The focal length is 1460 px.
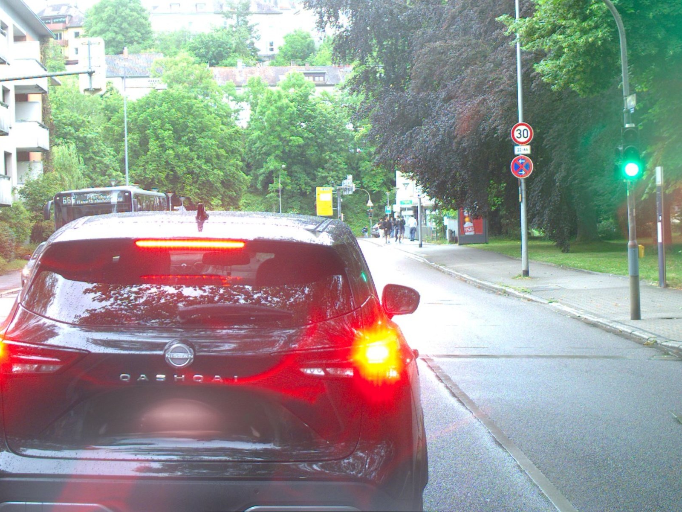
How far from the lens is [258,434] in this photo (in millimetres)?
5139

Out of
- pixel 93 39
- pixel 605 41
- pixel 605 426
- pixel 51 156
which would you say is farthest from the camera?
pixel 51 156

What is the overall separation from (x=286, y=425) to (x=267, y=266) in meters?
0.58

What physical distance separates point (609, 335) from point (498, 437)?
10568 mm

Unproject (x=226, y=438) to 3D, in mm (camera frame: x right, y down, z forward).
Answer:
(-403, 636, 5129)

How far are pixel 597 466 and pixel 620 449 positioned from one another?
81cm

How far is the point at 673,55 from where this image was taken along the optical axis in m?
35.1

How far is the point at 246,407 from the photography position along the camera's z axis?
5120 millimetres

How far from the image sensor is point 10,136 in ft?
196

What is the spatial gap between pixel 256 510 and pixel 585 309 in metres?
22.0

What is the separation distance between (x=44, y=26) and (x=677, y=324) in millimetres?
54489

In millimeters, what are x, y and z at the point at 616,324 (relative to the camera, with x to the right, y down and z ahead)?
(4417, 1080, 23460)

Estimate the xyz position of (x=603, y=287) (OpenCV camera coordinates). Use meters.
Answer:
(5.87, 0.70, 32.73)

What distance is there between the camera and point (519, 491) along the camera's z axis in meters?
8.78

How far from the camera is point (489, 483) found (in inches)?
355

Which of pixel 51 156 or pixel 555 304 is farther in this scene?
pixel 51 156

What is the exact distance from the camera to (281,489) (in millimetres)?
5132

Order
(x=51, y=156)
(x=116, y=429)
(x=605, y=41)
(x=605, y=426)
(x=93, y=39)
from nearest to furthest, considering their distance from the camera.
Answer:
1. (x=116, y=429)
2. (x=605, y=426)
3. (x=605, y=41)
4. (x=93, y=39)
5. (x=51, y=156)

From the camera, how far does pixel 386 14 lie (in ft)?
203

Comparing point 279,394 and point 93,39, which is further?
point 93,39

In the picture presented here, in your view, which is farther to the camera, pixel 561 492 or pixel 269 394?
pixel 561 492

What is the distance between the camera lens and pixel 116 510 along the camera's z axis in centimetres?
509

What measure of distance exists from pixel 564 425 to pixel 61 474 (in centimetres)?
711
